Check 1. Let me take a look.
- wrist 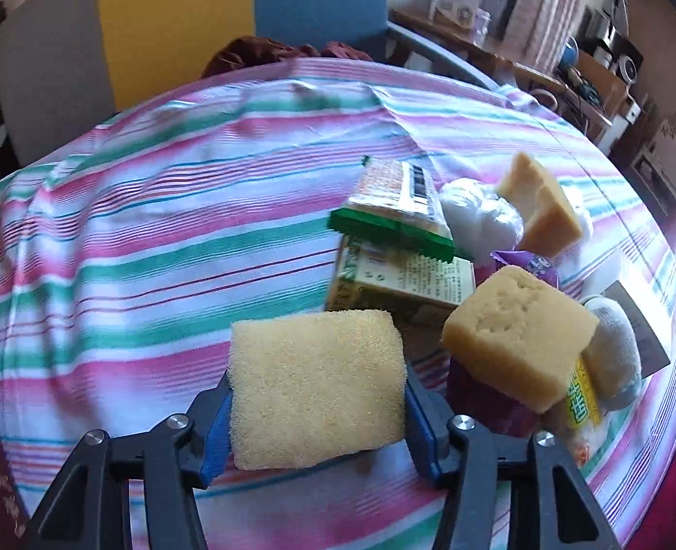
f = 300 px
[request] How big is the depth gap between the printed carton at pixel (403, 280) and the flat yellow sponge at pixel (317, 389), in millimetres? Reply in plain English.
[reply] The depth offset of the printed carton at pixel (403, 280) relative to the flat yellow sponge at pixel (317, 389) is 37 mm.
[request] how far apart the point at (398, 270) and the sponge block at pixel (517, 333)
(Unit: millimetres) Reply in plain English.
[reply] The actual distance between the point at (398, 270) and the sponge block at pixel (517, 333) is close to 61 mm.
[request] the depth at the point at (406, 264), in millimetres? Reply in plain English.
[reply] The camera sees the point at (406, 264) at a depth of 138 mm.
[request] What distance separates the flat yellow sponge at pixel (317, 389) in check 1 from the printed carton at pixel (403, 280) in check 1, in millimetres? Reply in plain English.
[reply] The distance separating the flat yellow sponge at pixel (317, 389) in check 1 and the printed carton at pixel (403, 280) in check 1 is roughly 64 mm.
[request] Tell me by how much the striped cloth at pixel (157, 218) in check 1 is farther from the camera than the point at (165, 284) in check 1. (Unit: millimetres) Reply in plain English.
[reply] The striped cloth at pixel (157, 218) in check 1 sits deeper in the scene than the point at (165, 284) in check 1, by 22 mm.
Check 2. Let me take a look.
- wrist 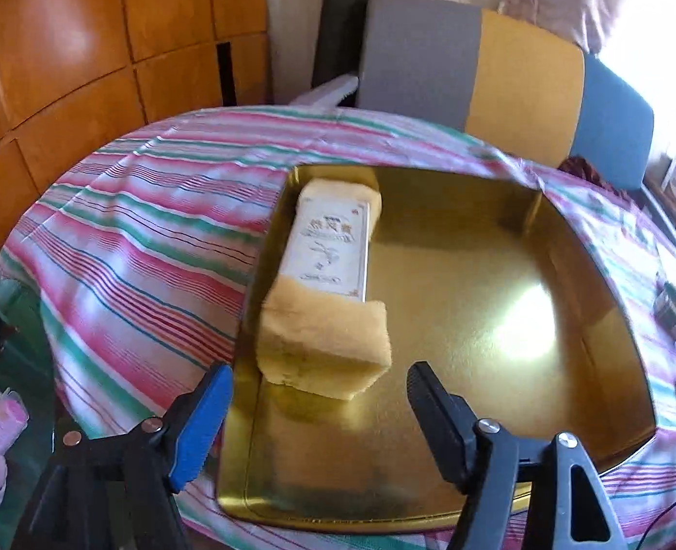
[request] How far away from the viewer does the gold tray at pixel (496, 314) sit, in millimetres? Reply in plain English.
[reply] The camera is separated from the gold tray at pixel (496, 314) by 220 mm.
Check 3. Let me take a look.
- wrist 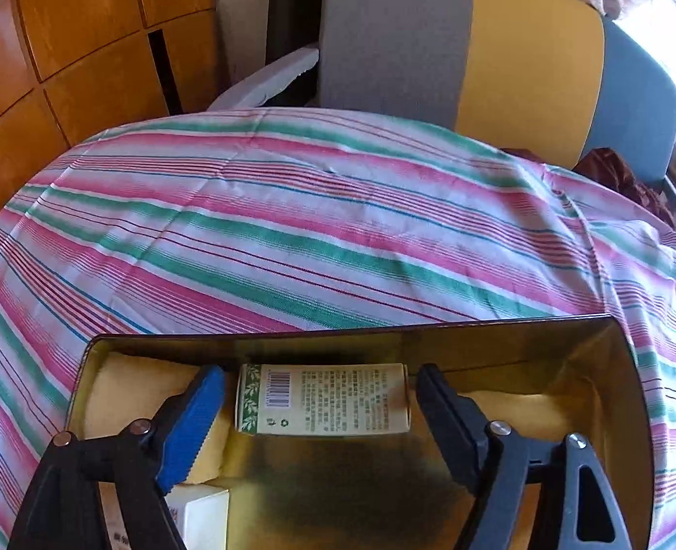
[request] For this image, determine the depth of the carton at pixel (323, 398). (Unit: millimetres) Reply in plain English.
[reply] The depth at the carton at pixel (323, 398) is 112 mm.
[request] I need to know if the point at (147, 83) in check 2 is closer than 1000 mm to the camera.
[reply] Yes.
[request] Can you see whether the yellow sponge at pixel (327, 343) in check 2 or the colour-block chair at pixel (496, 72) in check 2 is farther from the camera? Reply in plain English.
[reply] Given the yellow sponge at pixel (327, 343) in check 2 and the colour-block chair at pixel (496, 72) in check 2, the farther one from the lens is the colour-block chair.
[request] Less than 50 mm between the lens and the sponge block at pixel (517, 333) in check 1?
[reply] No.
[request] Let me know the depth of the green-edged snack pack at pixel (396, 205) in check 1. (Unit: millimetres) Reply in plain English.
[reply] Looking through the camera, the green-edged snack pack at pixel (396, 205) in check 1 is about 137 mm away.
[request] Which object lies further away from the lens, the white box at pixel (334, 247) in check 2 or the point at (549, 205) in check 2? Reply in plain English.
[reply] Of the pair the white box at pixel (334, 247) in check 2 and the point at (549, 205) in check 2, the one farther out is the point at (549, 205) in check 2.
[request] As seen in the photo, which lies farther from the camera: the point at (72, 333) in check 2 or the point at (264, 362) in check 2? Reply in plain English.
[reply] As for the point at (72, 333) in check 2 and the point at (264, 362) in check 2, the farther away is the point at (72, 333) in check 2.
